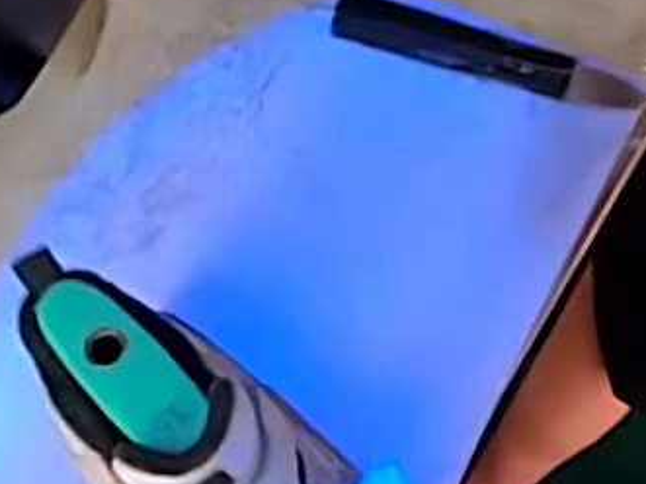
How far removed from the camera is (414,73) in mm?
588

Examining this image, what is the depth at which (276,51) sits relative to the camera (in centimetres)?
60.7

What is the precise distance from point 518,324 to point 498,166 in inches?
3.36

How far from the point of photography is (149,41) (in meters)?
0.614

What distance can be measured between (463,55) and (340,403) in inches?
7.54

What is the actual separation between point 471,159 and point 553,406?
42.5 centimetres

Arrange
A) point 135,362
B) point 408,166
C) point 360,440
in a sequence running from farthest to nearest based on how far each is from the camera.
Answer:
point 408,166
point 360,440
point 135,362

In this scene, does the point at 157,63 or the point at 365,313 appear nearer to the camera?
the point at 365,313

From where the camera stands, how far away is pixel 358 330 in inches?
21.43

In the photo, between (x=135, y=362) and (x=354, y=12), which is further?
(x=354, y=12)

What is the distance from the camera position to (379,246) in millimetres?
563

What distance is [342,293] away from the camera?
1.818 ft

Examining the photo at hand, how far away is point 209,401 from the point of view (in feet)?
1.331

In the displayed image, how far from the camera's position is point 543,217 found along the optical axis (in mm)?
551

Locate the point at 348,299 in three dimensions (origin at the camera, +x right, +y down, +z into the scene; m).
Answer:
(0.013, 0.028, 0.553)

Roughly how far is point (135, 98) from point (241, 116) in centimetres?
5.6

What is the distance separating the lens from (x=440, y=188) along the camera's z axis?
570mm

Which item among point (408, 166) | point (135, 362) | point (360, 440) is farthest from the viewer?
point (408, 166)

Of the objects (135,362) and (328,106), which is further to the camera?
(328,106)

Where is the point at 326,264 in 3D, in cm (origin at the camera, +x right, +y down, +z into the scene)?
(0.3, 1.1, 56.3)

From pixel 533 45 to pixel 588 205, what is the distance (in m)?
0.093

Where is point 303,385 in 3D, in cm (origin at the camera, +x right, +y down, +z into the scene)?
(-0.8, 6.7, 53.3)

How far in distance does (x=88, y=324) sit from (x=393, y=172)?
20.3cm
